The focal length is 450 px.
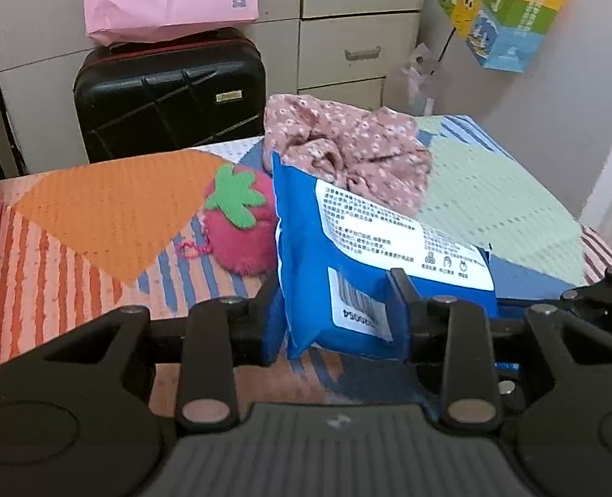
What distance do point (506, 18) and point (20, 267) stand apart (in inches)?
29.50

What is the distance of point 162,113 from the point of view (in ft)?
2.358

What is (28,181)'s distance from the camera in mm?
280

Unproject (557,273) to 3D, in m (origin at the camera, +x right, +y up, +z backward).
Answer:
(0.151, -0.020, -0.246)

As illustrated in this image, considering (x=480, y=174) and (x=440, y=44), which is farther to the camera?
(x=440, y=44)

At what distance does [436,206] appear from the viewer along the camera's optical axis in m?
0.285

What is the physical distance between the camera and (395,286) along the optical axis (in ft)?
0.436

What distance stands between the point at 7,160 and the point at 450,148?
1.005 m

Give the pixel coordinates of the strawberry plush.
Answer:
[238, 225]

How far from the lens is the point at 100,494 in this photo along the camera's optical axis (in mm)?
48

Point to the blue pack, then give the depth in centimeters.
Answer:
(361, 249), 16.3 centimeters

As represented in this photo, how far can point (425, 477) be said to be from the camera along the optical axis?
0.050m

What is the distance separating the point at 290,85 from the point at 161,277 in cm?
89.8

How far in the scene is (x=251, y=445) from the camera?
5.6cm

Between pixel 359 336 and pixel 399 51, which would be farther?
pixel 399 51

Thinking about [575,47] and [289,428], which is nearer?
[289,428]

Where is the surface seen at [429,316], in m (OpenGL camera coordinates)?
(0.031, -0.018, -0.110)

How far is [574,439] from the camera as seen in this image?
0.173ft

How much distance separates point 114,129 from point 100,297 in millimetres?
580
